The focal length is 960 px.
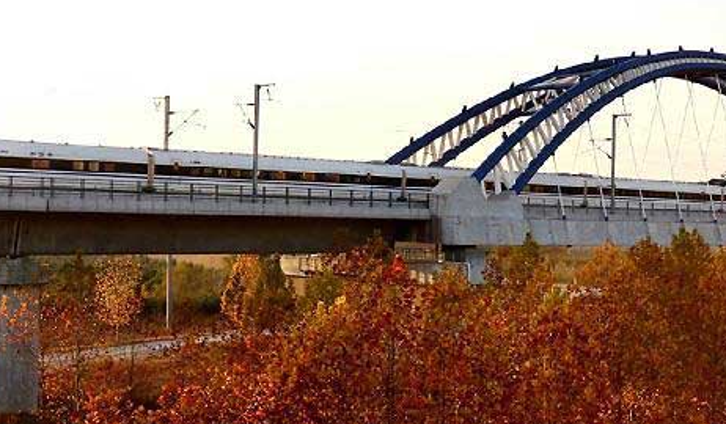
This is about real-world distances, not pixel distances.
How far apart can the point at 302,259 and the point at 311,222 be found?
4.09m

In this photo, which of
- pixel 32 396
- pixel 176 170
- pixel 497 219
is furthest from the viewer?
pixel 497 219

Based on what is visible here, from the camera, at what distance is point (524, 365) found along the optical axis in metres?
23.8

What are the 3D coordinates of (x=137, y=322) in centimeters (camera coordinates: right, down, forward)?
(-1712, 841, 7214)

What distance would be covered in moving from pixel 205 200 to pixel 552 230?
1110 inches

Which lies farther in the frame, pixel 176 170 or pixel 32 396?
pixel 176 170

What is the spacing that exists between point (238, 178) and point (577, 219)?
26138 millimetres

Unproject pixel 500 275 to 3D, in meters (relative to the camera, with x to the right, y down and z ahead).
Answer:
(6.48, 3.03, 45.96)

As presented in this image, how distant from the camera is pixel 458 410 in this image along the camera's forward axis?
22120mm

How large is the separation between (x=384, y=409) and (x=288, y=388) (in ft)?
6.73

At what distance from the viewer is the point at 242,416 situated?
2369 cm

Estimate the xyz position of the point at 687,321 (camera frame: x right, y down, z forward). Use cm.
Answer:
(1089, 369, 3297)

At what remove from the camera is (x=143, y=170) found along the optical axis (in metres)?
48.0

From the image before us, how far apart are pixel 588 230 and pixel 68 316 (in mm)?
38918

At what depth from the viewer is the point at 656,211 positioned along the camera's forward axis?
7471 centimetres

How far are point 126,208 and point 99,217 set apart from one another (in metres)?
2.00

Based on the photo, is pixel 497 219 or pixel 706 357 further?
pixel 497 219

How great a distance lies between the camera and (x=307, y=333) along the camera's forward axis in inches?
901

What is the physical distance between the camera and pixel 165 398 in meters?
28.6

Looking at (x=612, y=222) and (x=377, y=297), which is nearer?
(x=377, y=297)

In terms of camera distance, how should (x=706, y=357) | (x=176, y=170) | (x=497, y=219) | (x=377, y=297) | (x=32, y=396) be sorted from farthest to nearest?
(x=497, y=219) → (x=176, y=170) → (x=32, y=396) → (x=706, y=357) → (x=377, y=297)

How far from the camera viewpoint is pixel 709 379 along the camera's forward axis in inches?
1147

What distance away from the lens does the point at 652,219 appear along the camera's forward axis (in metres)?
73.7
